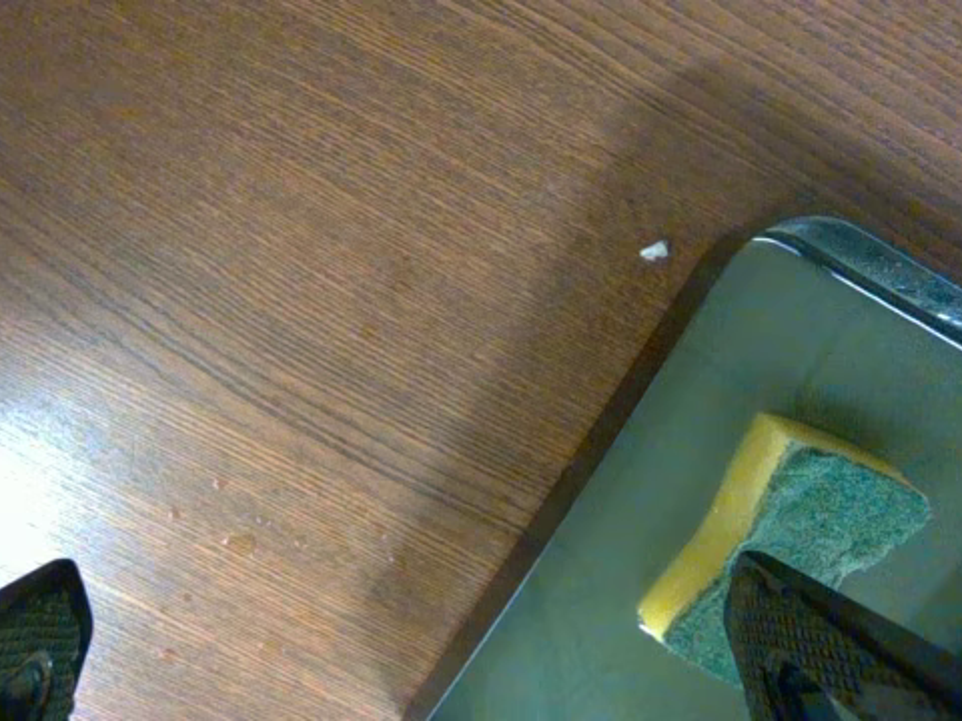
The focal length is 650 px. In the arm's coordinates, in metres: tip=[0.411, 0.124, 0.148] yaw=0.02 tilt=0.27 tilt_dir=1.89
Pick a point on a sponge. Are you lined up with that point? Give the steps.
Sponge: pixel (818, 507)
Where the gripper would land: (444, 368)
Gap right in the picture ~ 0.128 m
Gap up in the picture ~ -0.040 m
Picture right, in the arm's axes = (cos(yaw), sin(yaw)) = (cos(0.02), sin(0.02)) = (1.000, 0.020)
Picture up, in the arm's axes = (-sin(yaw), cos(yaw)) = (-0.020, 1.000)
Move = gap right * picture right + gap up * picture up = 0.128 * (1.000, 0.020) + (-0.040) * (-0.020, 1.000) = (0.129, -0.037) m
Target = tip + move = (0.411, 0.124) + (0.129, -0.037) = (0.540, 0.087) m
Length of the move = sqrt(0.129**2 + (-0.037)**2) = 0.134 m
Lined up (within 0.02 m)? 0.134 >= 0.02, so no
